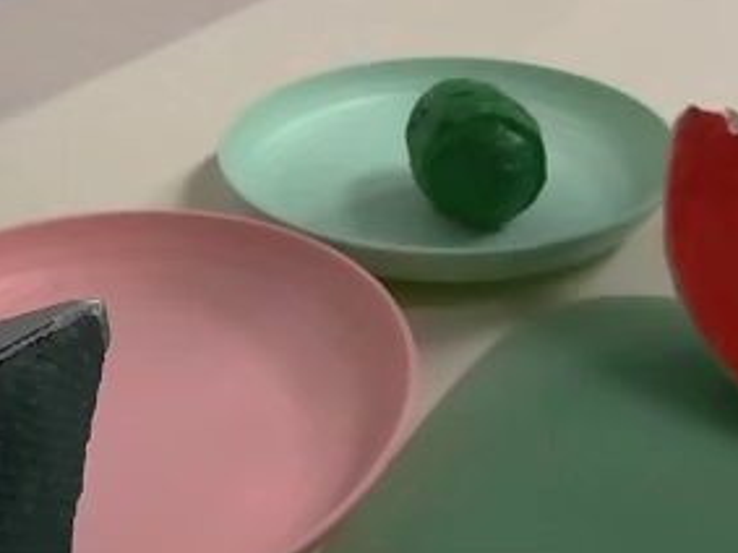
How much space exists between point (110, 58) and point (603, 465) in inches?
16.70

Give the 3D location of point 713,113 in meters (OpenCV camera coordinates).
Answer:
(0.102, -0.049, 0.304)

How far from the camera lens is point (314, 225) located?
407 millimetres

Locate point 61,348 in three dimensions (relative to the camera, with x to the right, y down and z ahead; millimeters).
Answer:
(-27, 6, 90)

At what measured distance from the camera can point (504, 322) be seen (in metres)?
0.35

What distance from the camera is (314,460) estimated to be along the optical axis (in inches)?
11.43

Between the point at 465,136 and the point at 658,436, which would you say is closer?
the point at 658,436

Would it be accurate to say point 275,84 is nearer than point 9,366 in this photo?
No

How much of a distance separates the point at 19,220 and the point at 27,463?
37.2 centimetres

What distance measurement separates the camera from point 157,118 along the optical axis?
0.53m

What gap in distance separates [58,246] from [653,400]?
0.21 meters

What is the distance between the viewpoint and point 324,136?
1.567 ft

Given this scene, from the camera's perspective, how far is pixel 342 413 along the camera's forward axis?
30.5 cm

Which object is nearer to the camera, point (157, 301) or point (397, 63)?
point (157, 301)

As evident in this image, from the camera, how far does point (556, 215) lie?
417 mm

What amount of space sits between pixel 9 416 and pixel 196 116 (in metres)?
0.46

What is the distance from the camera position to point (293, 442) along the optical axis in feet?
0.98

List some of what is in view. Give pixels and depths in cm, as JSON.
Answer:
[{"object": "mint plate", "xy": [319, 160], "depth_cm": 46.1}]
